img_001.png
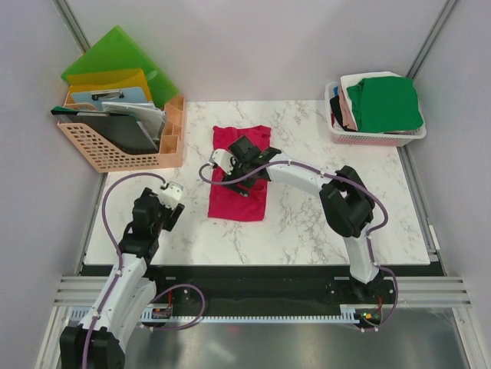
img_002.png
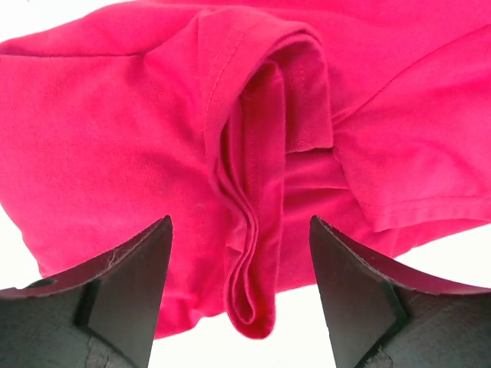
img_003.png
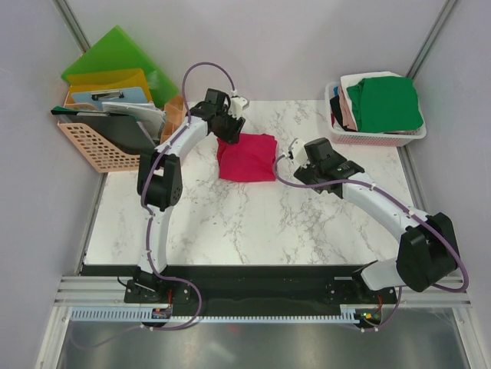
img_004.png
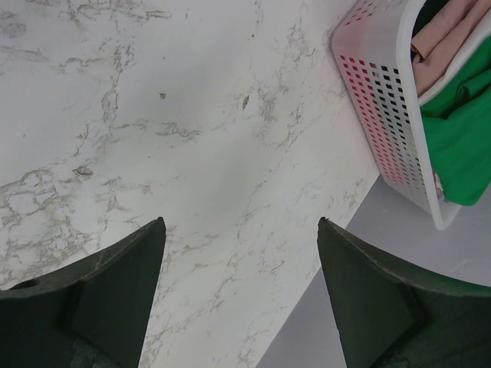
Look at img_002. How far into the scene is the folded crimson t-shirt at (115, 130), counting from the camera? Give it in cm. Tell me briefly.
Around 14.7 cm.
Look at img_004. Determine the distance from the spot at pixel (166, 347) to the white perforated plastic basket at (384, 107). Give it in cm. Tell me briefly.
approx 34.3 cm
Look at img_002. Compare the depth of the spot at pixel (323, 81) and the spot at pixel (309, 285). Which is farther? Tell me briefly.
The spot at pixel (309, 285) is further away.
